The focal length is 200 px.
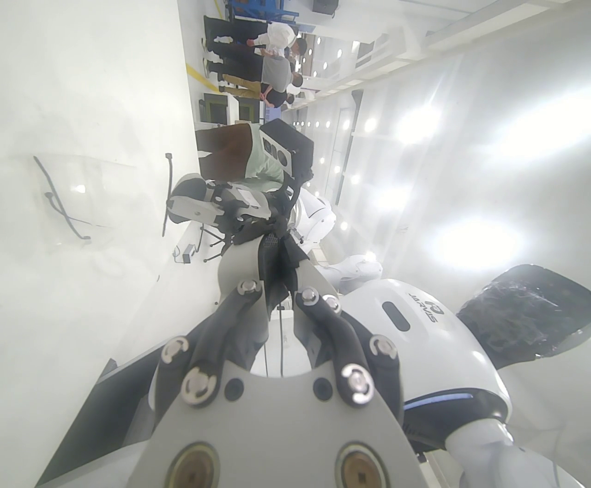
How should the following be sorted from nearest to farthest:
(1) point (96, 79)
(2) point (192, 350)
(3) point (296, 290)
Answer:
(2) point (192, 350), (3) point (296, 290), (1) point (96, 79)

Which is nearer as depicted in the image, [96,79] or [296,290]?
[296,290]

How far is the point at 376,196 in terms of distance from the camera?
498.3cm

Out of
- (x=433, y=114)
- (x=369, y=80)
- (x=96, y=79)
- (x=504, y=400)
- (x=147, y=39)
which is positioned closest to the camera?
(x=96, y=79)

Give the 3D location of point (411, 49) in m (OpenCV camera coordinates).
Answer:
(2.490, -3.768, 4.030)

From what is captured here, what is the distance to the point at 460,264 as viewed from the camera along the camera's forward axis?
11.808 feet

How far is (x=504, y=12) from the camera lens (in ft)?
9.787

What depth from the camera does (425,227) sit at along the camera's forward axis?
407.0cm

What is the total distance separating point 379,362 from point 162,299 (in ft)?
7.393

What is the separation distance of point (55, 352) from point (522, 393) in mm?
3600

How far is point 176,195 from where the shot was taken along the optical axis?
0.213 metres

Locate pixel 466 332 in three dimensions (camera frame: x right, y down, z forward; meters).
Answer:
(0.348, 0.174, 0.395)

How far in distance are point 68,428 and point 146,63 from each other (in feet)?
1.828

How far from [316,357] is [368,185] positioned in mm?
5714

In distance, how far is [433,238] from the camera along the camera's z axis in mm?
3940

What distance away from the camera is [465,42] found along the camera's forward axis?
3.580 m

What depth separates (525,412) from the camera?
2101 mm

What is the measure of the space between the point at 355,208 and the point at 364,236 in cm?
79.4

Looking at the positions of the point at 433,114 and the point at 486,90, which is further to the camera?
the point at 433,114

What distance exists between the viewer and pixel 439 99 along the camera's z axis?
12.653ft

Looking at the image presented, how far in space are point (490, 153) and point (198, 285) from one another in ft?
16.243

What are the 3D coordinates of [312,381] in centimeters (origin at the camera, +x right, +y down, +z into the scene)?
(0.8, 4.1, 6.1)

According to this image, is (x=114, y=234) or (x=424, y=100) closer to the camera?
(x=114, y=234)
